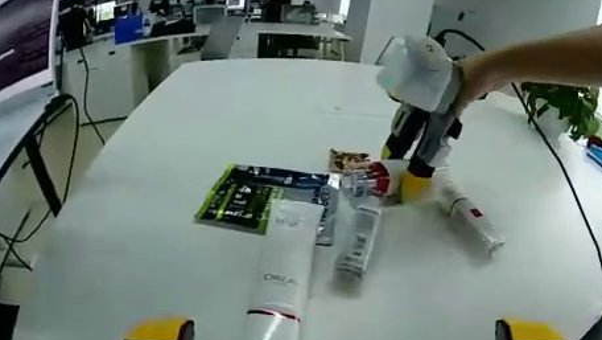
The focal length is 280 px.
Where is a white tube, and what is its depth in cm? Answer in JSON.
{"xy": [273, 318], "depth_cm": 18.6}
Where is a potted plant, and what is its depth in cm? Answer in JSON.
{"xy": [564, 109], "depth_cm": 70.3}
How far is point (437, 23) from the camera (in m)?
3.159
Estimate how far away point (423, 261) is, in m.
0.291
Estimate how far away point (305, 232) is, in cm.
27.6
